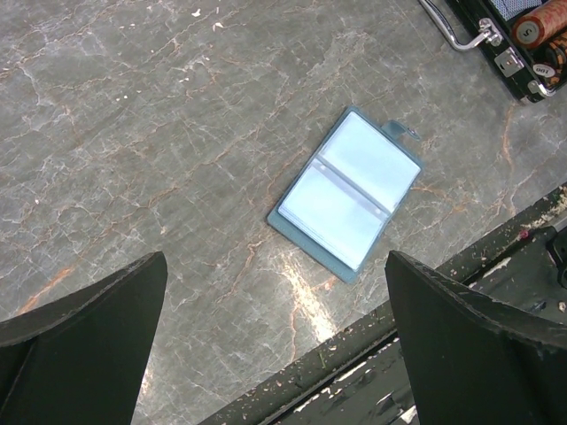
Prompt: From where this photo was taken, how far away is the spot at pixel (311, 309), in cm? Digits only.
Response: 36.1

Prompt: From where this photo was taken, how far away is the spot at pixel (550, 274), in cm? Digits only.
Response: 43.6

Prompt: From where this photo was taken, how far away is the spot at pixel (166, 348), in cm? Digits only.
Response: 32.3

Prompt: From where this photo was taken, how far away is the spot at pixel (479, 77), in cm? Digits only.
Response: 47.0

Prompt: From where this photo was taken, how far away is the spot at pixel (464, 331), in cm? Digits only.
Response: 8.7

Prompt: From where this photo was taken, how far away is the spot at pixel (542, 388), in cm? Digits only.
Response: 6.2

